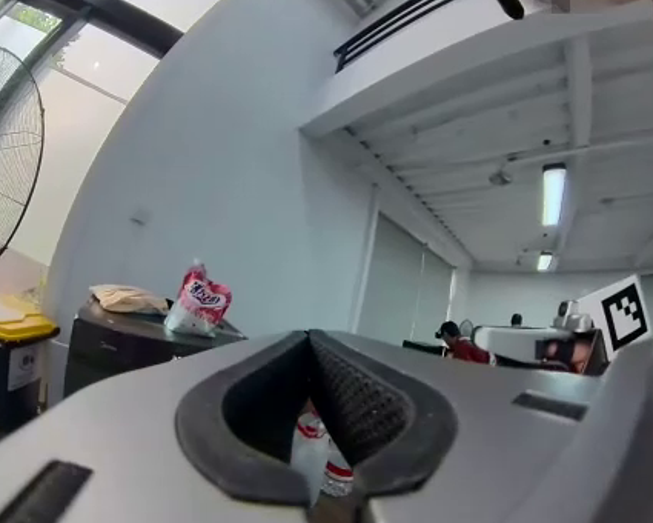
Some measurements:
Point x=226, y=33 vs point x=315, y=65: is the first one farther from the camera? No.
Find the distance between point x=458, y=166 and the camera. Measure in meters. 2.11 meters.
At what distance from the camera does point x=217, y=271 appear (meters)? 1.38 meters.
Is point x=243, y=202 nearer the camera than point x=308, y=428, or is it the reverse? Point x=308, y=428.
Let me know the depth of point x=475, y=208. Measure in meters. 2.85 meters.
